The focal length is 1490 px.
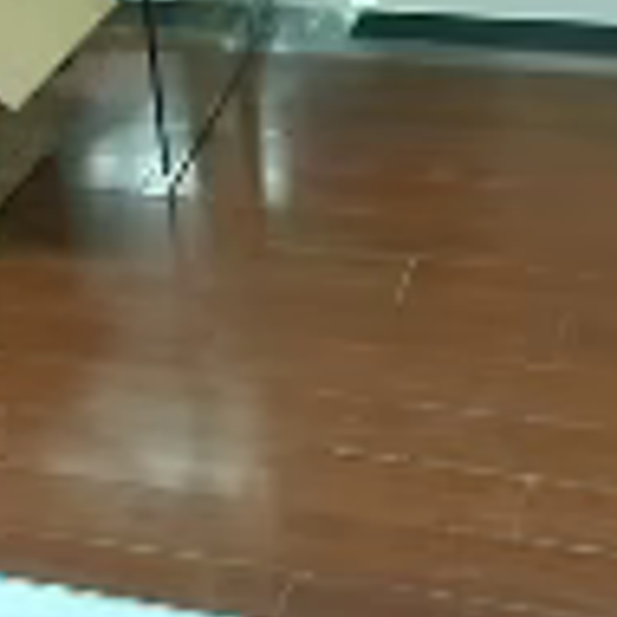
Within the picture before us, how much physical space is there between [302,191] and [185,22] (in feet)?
1.950

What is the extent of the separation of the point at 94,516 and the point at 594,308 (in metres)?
1.071

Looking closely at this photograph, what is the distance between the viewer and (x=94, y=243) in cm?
325.2

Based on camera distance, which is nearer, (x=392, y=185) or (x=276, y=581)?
(x=276, y=581)

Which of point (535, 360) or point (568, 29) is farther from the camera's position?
point (568, 29)

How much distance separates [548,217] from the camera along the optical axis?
3.219m

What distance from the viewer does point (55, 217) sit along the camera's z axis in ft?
10.953

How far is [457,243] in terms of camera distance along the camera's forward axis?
3.172m

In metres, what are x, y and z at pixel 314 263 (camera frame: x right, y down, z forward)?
(0.013, -0.094, 3.153)

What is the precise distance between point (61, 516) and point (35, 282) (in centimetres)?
71.8

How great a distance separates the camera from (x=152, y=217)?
10.886ft

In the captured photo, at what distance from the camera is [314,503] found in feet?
8.491

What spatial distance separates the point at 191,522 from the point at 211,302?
63.6cm

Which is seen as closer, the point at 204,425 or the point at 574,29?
the point at 204,425

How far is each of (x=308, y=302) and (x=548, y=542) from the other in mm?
815

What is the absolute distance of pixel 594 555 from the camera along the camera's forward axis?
2.429 meters

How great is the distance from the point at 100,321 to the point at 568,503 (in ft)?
3.432

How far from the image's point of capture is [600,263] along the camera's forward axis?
307.6cm

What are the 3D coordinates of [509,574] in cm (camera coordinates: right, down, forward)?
(32.7, 43.2, 240.7)

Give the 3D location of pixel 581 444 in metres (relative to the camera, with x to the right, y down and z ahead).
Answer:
(0.481, 0.242, 2.650)

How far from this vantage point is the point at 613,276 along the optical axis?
3041 millimetres
